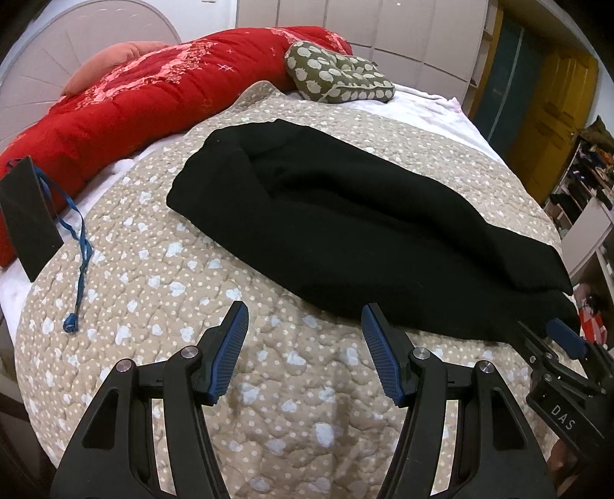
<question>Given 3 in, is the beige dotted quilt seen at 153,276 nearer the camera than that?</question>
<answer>No.</answer>
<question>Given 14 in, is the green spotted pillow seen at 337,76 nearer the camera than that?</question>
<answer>No.</answer>
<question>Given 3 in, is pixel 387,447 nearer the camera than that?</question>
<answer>No.</answer>
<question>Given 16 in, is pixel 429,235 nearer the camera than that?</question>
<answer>Yes.</answer>
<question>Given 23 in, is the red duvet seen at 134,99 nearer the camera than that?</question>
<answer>Yes.</answer>
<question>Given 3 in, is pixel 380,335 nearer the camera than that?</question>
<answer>No.</answer>
